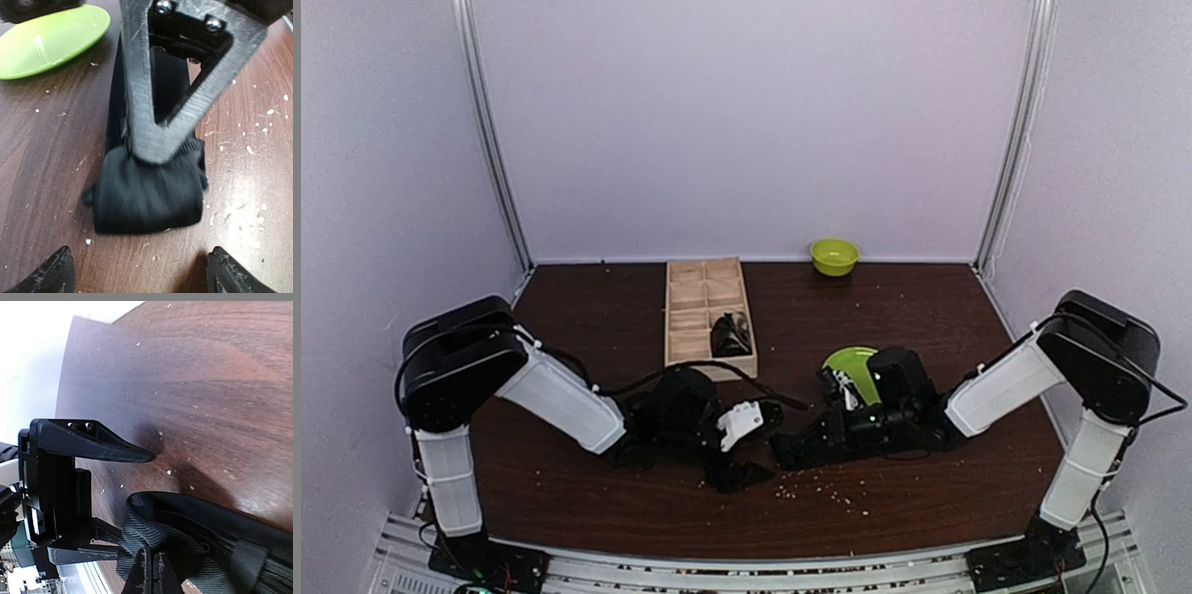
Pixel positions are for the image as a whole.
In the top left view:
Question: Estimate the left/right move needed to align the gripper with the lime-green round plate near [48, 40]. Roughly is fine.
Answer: left 110 mm

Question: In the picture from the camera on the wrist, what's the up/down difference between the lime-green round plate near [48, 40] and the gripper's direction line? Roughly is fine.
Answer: up 125 mm

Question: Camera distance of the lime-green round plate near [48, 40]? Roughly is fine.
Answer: 203 mm

